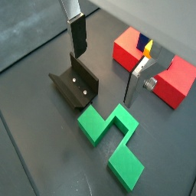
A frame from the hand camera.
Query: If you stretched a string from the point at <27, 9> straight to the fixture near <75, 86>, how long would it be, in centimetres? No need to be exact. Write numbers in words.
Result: Twenty-eight centimetres.
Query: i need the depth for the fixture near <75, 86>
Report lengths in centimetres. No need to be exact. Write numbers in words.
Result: Thirty-six centimetres.
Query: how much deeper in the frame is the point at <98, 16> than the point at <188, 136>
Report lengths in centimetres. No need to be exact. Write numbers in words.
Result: Twenty-four centimetres.
